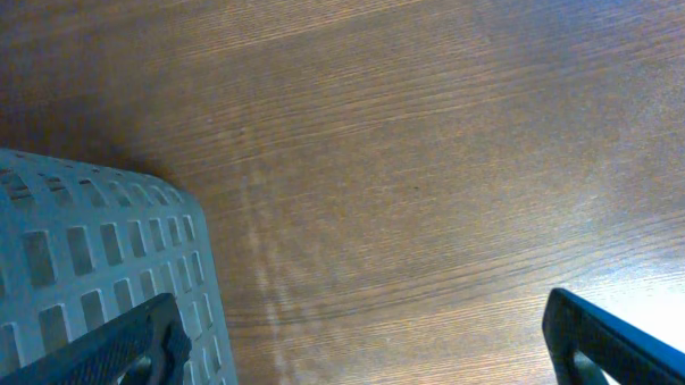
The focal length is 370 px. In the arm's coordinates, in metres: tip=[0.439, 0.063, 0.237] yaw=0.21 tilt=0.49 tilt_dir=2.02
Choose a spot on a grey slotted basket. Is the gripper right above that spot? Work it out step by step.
Grey slotted basket: pixel (105, 239)
Spot straight below the gripper: (398, 224)
Error right in the picture ≈ -0.165 m
Error up in the picture ≈ 0.001 m
Picture right, in the arm's axes = (cos(yaw), sin(yaw)) = (cos(0.21), sin(0.21)) = (0.978, 0.208)
Picture up, in the arm's axes = (-sin(yaw), cos(yaw)) = (-0.208, 0.978)
Move = error right × picture right + error up × picture up = -0.165 × (0.978, 0.208) + 0.001 × (-0.208, 0.978) = (-0.162, -0.033) m
Target = tip + move = (0.439, 0.063) + (-0.162, -0.033) = (0.277, 0.030) m
Length of the move = √((-0.162)² + (-0.033)²) = 0.165 m
Lined up (within 0.02 m)? 0.165 ≥ 0.02, so no
